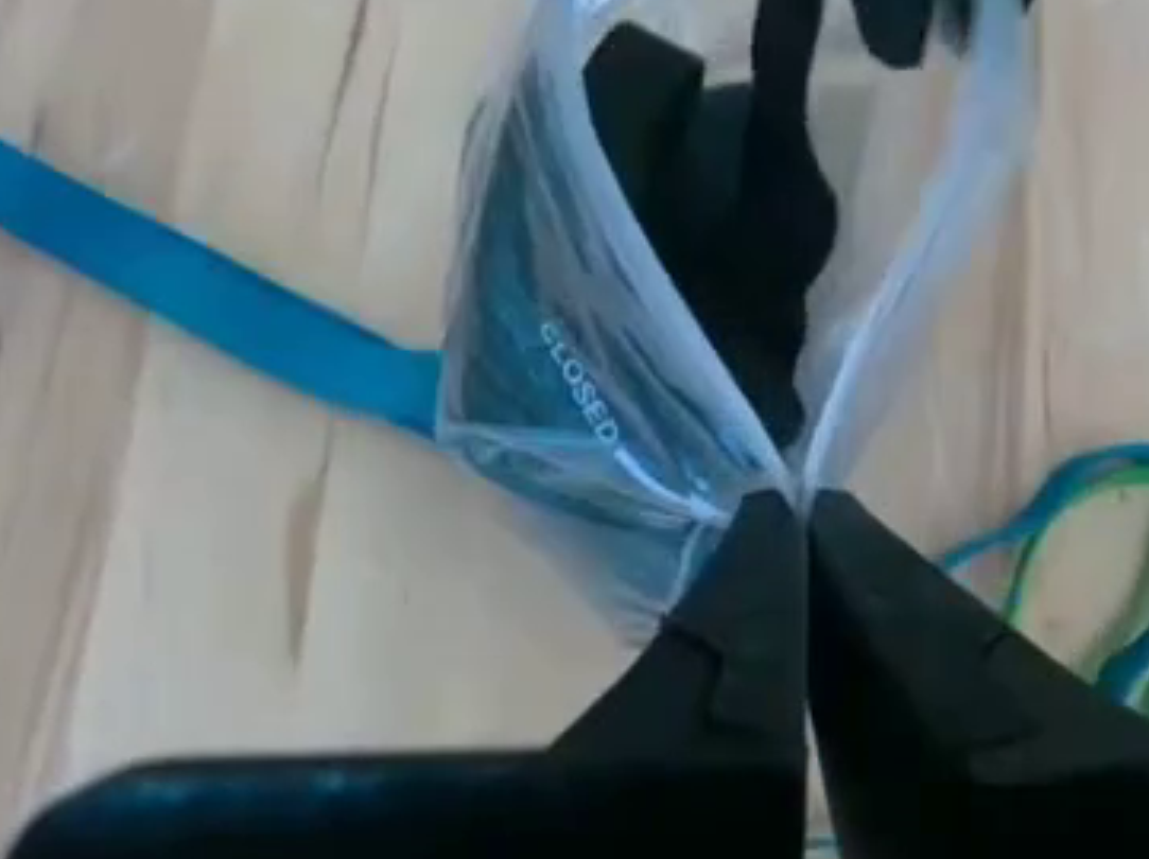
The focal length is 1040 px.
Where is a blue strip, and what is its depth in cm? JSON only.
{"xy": [125, 249], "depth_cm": 23.5}
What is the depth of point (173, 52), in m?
0.25
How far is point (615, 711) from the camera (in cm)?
6.3
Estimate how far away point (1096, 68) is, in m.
0.30
